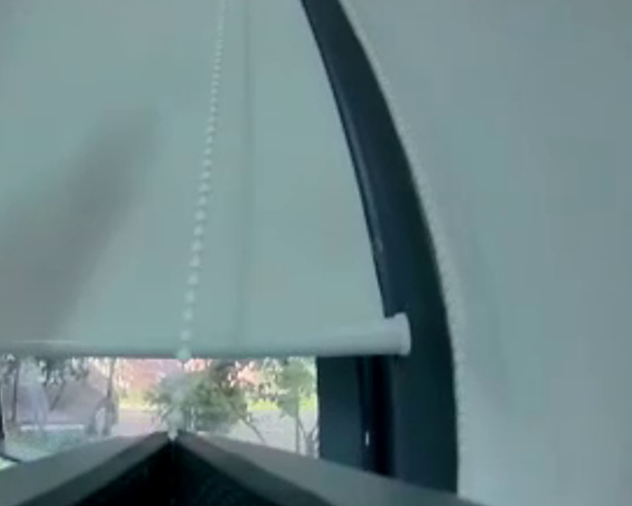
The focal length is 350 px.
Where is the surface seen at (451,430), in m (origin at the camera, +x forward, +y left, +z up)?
(0.197, -0.081, -0.097)

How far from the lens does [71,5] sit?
42.0 cm

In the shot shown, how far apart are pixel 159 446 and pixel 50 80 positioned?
0.501 meters

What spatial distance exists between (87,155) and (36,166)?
0.268 feet

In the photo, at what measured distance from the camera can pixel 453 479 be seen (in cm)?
18.8

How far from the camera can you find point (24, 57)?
15.43 inches

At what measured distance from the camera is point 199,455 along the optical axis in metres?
0.083

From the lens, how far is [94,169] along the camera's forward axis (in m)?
0.289

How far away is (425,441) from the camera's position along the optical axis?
19.6cm

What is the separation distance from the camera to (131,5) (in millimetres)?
382

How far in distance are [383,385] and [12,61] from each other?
691 millimetres

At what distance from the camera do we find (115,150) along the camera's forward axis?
293 mm

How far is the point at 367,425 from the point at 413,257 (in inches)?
4.49

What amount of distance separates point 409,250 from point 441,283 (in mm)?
28

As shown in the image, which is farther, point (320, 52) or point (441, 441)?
point (320, 52)

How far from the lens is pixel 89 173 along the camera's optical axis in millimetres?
288

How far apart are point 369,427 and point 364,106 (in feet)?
0.771

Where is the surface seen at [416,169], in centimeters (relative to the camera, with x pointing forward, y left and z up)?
(25.1, -7.0, 5.6)

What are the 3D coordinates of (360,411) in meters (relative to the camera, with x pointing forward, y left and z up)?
(0.237, -0.034, -0.105)
